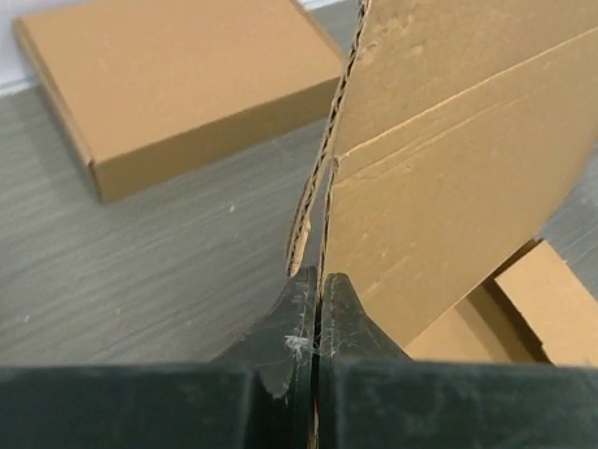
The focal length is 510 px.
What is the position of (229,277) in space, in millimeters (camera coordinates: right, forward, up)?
(-58, 433, -45)

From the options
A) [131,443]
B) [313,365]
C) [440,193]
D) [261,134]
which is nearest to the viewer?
[131,443]

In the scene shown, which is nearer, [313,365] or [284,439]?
[284,439]

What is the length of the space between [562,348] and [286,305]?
325 mm

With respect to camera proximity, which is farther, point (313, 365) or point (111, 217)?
point (111, 217)

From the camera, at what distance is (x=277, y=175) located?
0.49 m

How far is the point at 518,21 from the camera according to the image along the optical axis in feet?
0.56

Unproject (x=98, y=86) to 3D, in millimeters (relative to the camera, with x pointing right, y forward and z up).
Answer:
(-171, 438, 118)

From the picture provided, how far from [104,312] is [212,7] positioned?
311mm

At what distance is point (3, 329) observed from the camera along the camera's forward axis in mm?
387

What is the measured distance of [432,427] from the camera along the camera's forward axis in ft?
0.11

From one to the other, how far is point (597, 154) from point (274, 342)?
1.964ft

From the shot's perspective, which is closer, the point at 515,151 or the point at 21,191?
the point at 515,151

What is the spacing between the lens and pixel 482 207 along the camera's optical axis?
266 millimetres

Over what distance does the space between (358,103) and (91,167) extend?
1.068 feet

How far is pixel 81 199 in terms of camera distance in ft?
1.48

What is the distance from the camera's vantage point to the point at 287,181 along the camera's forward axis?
490 millimetres

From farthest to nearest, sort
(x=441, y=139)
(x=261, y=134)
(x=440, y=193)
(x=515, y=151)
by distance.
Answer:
(x=261, y=134) > (x=515, y=151) > (x=440, y=193) > (x=441, y=139)

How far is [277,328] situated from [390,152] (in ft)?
0.27

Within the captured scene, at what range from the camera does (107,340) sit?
15.52 inches

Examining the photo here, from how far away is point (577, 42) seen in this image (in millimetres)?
223

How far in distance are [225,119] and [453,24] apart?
0.32 meters

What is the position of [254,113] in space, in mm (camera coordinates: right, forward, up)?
(-40, 461, 100)
